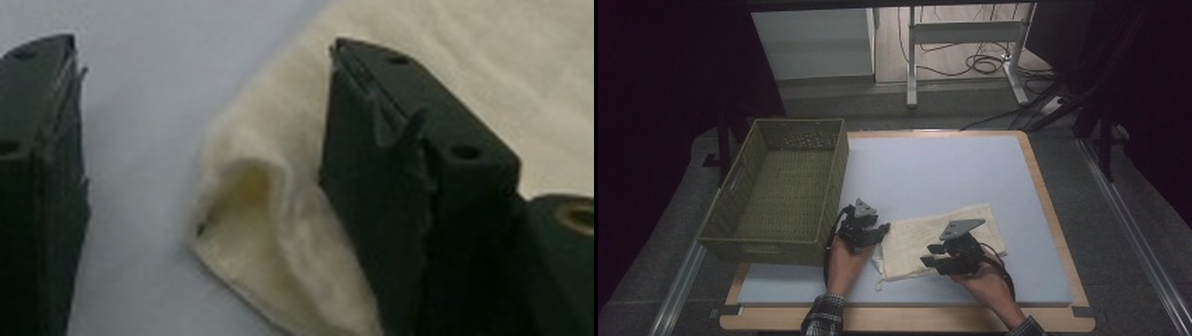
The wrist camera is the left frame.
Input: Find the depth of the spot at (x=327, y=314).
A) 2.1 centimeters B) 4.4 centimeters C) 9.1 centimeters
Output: C
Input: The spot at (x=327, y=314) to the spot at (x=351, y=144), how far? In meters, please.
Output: 0.021 meters.
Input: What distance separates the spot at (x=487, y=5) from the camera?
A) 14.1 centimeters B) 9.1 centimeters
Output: A
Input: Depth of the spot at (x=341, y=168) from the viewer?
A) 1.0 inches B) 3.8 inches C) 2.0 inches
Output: B
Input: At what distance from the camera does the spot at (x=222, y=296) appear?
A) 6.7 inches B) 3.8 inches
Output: B
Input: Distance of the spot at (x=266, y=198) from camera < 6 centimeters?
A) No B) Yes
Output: A
